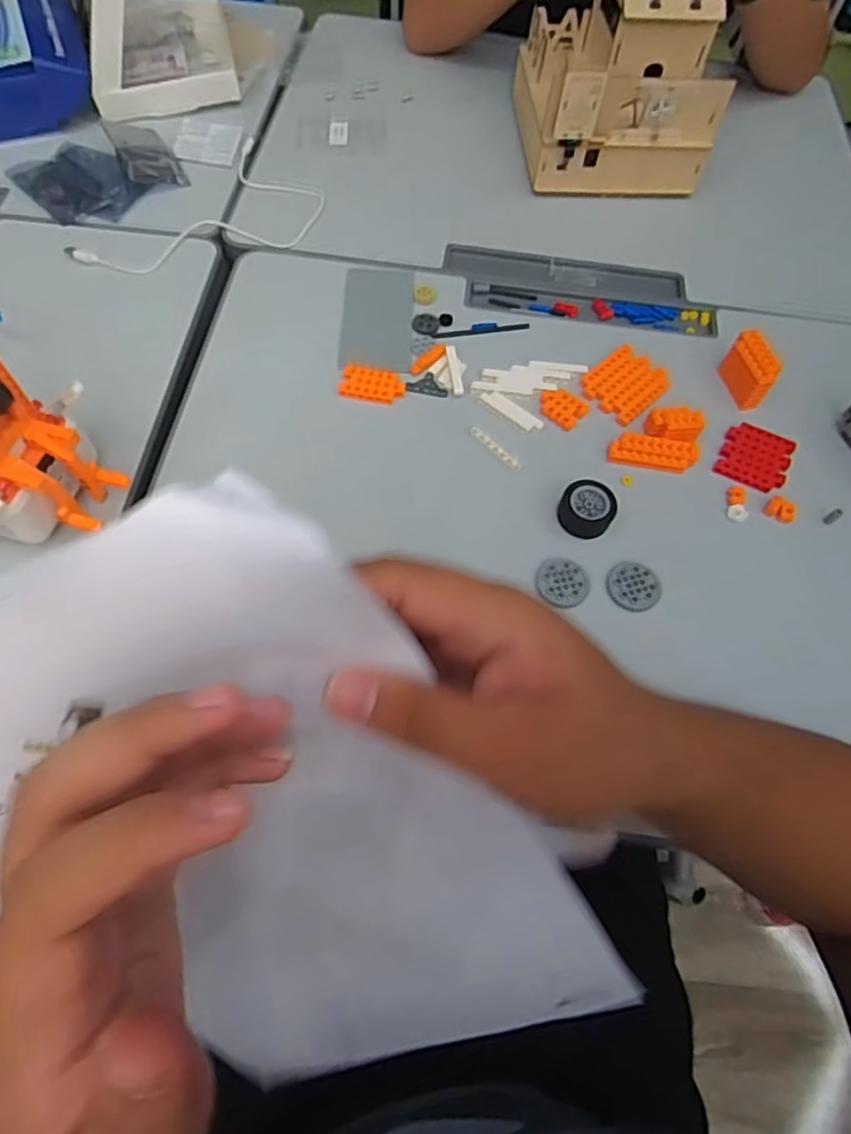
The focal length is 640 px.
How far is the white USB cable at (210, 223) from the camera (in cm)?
63.0
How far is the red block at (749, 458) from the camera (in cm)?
53.7
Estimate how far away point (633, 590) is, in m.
0.47
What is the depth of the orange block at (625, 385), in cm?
56.4
